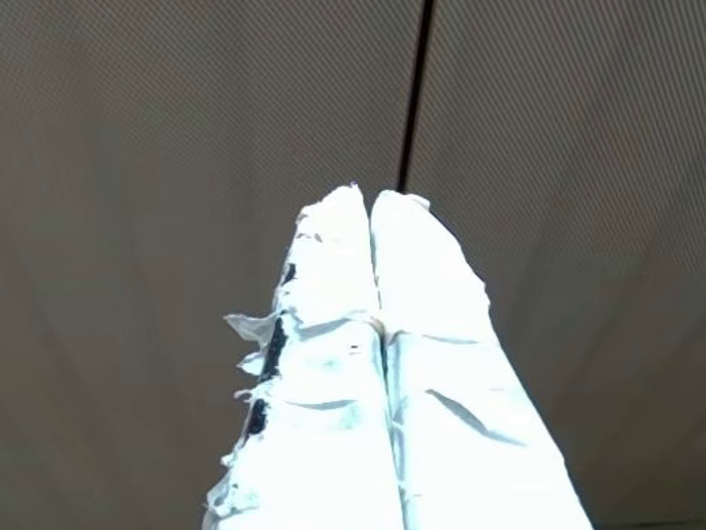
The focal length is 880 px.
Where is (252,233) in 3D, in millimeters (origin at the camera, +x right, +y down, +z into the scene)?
(-36, -11, 317)

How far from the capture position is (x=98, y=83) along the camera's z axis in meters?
0.249

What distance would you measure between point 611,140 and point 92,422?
0.967 feet

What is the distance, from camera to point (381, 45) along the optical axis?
0.805ft

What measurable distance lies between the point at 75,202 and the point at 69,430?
200 millimetres

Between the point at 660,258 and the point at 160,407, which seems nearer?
the point at 660,258

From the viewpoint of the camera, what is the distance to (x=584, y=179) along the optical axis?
306mm

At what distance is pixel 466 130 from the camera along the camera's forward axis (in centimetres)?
27.9

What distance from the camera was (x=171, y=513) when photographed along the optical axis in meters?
0.578

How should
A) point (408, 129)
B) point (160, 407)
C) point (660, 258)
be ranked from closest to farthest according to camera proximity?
1. point (408, 129)
2. point (660, 258)
3. point (160, 407)

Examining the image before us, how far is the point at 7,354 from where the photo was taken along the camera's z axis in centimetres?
38.0

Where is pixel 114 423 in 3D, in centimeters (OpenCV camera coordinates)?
(-12.3, 8.2, 45.1)

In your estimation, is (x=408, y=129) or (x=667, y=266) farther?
(x=667, y=266)

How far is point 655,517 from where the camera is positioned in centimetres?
67.5

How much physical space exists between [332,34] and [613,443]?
36.6cm

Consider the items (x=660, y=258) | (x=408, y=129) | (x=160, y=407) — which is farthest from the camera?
(x=160, y=407)

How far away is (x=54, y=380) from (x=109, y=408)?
0.039m

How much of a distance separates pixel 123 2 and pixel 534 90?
0.120m

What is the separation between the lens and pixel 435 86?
0.261 metres

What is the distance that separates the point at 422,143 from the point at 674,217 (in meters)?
0.109

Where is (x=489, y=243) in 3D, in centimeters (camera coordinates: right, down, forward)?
(5.1, -0.8, 33.5)

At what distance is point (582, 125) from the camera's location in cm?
28.2

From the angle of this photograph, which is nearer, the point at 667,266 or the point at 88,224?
the point at 88,224
